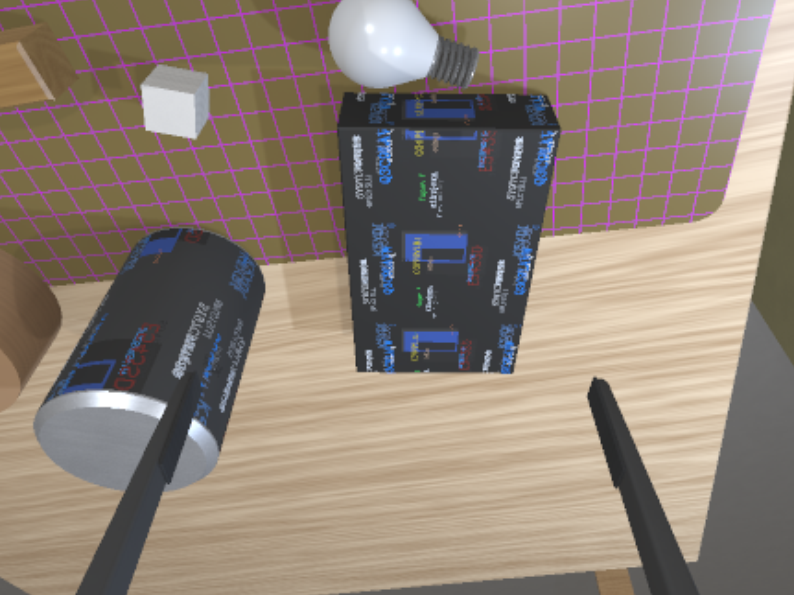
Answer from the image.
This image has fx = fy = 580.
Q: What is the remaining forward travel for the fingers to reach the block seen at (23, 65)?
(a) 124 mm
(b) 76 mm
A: a
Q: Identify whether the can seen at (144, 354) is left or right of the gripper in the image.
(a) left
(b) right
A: a
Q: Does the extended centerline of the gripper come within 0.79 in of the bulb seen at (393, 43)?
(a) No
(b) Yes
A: a
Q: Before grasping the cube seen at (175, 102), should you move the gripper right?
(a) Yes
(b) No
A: b
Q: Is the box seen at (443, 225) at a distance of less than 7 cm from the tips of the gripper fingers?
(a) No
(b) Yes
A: a
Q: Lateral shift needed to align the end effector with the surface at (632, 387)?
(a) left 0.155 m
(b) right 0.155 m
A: b
